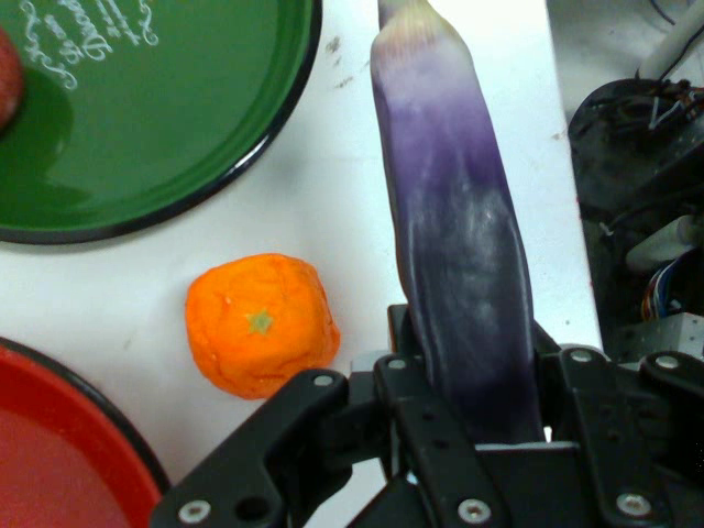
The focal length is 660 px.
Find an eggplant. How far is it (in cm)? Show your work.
Pixel: (455, 276)
Opposite edges: (395, 229), (514, 212)
Apparent size = √((514 - 395)² + (229 - 212)²) = 120 px
True size ≈ 2.9 cm
Depth = focal length × true size / apparent size = 660 × 2.9 / 120 = 15.9 cm
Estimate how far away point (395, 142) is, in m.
0.168
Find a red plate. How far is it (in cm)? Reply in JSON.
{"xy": [65, 451], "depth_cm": 28.0}
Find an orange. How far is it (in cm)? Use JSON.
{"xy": [261, 325], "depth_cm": 24.9}
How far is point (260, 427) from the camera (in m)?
0.126
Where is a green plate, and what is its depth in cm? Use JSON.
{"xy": [165, 132], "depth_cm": 31.2}
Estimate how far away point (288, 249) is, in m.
0.305
